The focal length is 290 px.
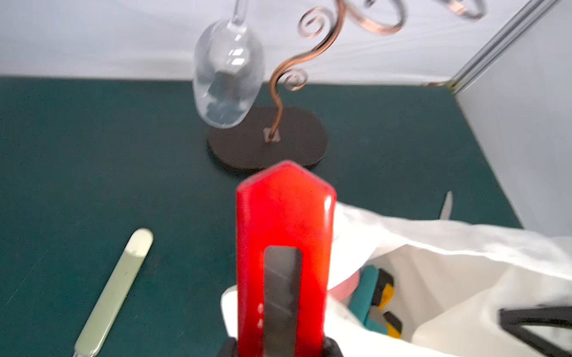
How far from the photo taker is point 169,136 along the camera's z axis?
0.475m

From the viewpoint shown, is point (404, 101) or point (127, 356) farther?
point (404, 101)

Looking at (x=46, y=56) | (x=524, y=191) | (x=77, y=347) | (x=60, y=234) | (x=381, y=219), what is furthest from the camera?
(x=524, y=191)

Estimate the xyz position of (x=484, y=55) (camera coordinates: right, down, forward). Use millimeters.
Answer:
(453, -262, 694)

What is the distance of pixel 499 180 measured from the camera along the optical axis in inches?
27.58

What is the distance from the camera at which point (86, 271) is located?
36.0 cm

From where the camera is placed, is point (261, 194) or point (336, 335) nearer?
point (261, 194)

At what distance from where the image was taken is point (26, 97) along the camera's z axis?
0.437 meters

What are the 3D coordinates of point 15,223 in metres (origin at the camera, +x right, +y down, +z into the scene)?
(-0.349, 0.055, 0.361)

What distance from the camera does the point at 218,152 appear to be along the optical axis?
0.466 meters

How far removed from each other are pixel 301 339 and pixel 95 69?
562 mm

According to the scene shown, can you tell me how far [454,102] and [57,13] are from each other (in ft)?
2.592

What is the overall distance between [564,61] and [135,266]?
0.826m

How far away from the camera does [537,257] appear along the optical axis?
0.679ft

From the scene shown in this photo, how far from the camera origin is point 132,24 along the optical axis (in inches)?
17.38

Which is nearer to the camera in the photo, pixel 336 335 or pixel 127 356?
pixel 336 335

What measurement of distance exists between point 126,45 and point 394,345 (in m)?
0.525

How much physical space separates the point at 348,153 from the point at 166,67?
14.23 inches

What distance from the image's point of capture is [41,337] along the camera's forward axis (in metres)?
0.319

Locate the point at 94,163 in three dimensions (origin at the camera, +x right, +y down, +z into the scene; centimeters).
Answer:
(-28.4, -2.0, 42.2)

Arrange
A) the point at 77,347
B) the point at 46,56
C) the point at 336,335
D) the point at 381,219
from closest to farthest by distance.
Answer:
1. the point at 336,335
2. the point at 381,219
3. the point at 77,347
4. the point at 46,56

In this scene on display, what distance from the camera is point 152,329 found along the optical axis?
0.351 metres

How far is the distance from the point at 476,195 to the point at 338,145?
0.309 m
